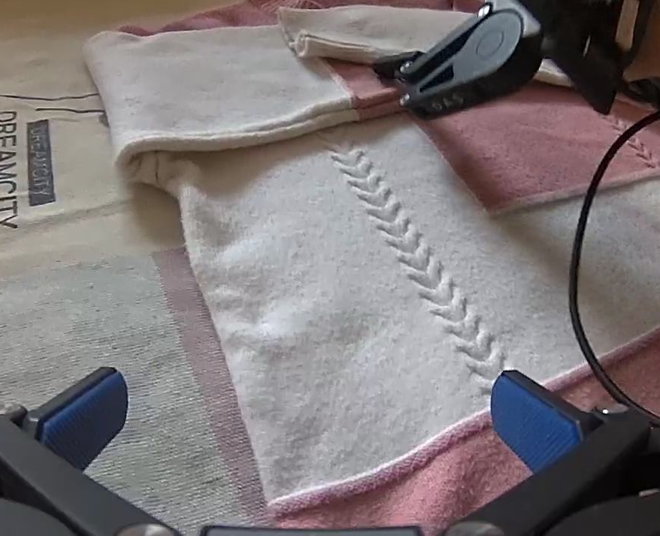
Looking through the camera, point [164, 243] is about 9.8 in away.
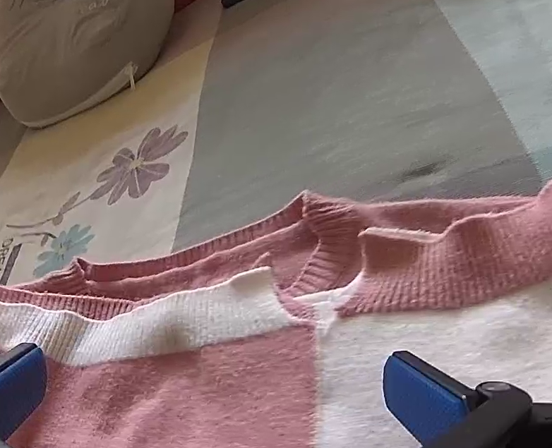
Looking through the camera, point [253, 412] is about 8.9 in away.
